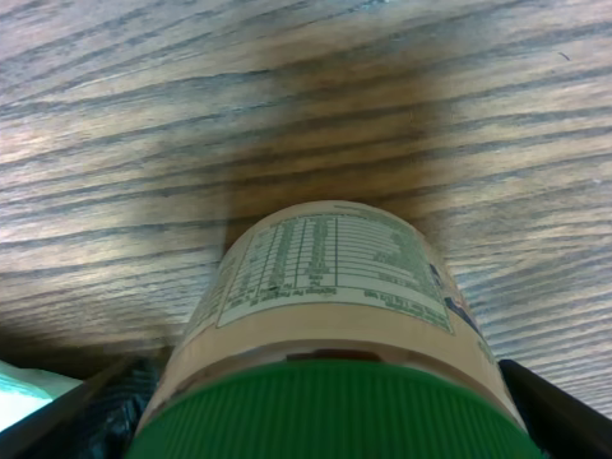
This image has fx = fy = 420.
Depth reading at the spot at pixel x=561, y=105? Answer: 9.5 cm.
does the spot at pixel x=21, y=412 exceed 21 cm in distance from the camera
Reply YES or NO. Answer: NO.
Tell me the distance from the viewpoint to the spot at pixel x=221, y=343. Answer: 6.7 cm.
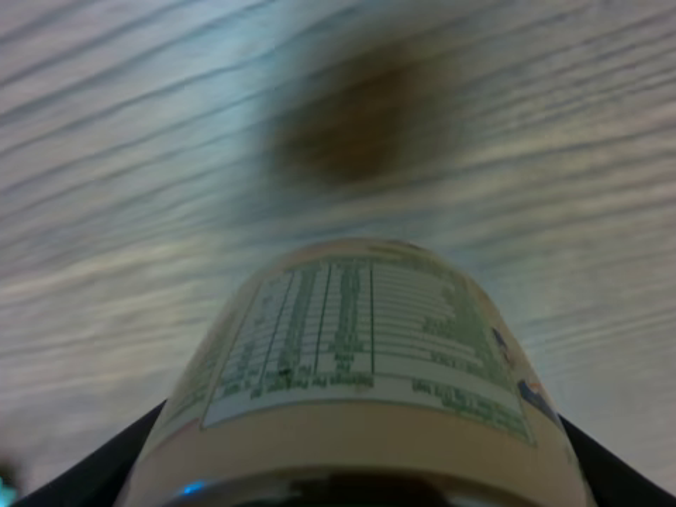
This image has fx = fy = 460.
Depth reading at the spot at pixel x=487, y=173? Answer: 14.7 cm.
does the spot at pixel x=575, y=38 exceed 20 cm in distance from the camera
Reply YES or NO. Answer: NO.
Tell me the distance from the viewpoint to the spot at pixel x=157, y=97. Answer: 14.0 cm.
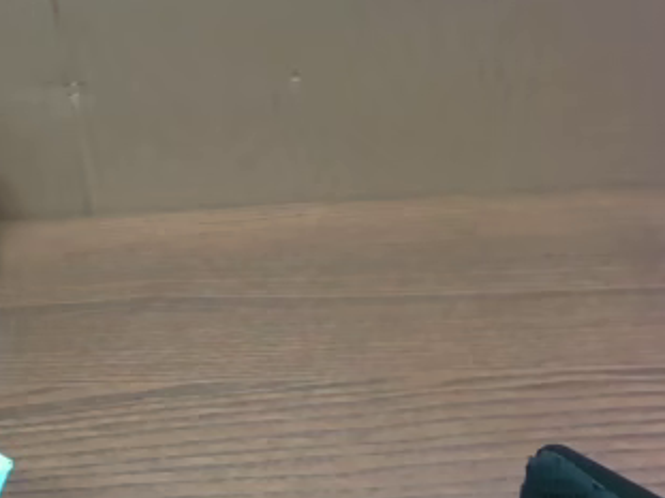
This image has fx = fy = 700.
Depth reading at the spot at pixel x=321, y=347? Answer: 44.1 cm.
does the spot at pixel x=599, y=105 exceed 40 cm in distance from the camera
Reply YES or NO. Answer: YES.
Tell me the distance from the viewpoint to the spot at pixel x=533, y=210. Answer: 61.8 cm.
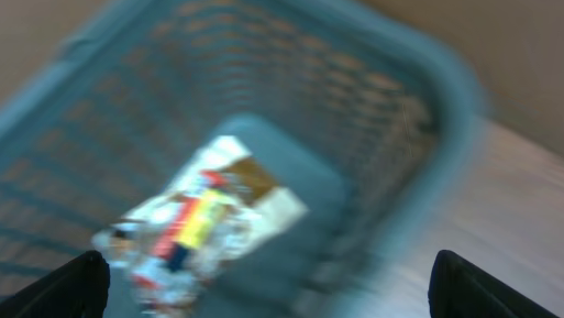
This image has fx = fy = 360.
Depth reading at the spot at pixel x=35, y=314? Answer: 6.4 cm.
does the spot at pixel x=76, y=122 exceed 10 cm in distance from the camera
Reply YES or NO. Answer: YES.
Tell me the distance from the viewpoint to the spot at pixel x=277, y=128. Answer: 51.4 cm.
